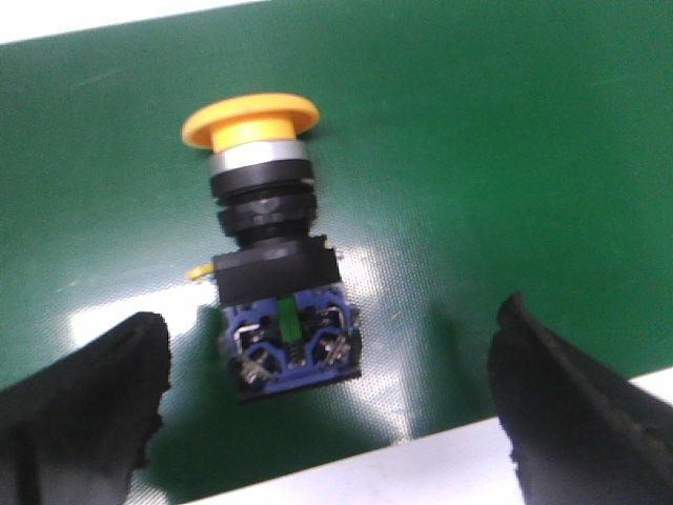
farthest of the button near [252, 118] and the spot at pixel [614, 165]: spot at pixel [614, 165]
the spot at pixel [595, 326] depth value (centimeters): 17.1
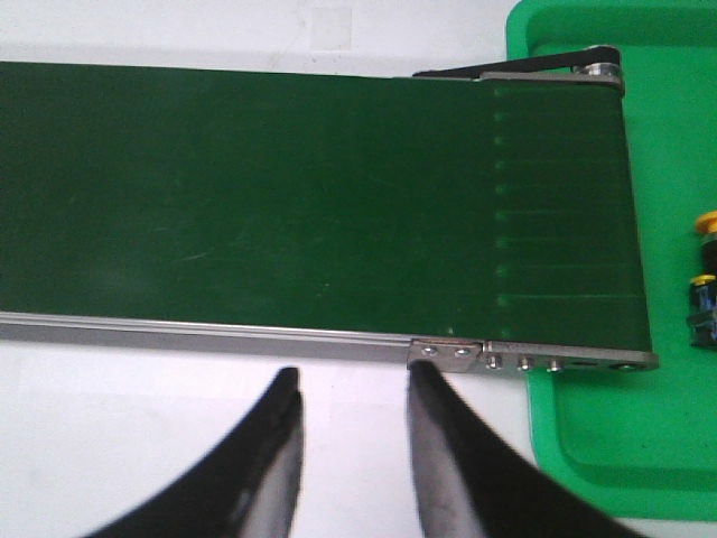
the green tray near [582, 433] depth value (centimeters): 30.5
